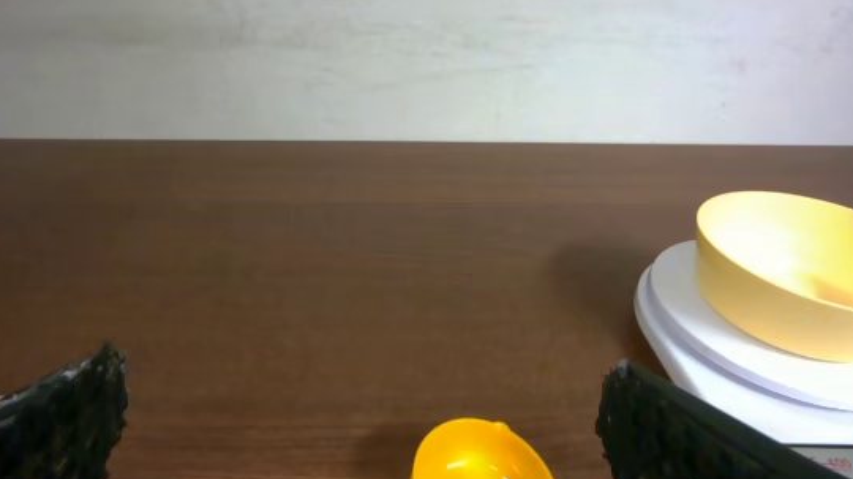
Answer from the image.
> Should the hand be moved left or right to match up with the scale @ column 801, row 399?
Right
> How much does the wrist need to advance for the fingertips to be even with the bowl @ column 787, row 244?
Approximately 22.1cm
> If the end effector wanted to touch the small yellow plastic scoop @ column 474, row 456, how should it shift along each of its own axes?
Right: 5.0cm, then down: 14.6cm, then forward: 9.8cm
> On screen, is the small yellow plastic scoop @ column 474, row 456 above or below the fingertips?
Below
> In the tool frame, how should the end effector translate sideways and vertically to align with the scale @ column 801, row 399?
Right: 22.6cm, then down: 13.6cm
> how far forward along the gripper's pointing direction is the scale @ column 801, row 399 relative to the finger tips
Approximately 12.4cm
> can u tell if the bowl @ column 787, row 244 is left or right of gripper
Right
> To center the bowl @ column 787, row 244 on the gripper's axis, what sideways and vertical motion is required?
Right: 27.6cm, then down: 10.0cm
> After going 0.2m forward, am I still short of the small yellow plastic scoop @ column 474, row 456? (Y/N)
N
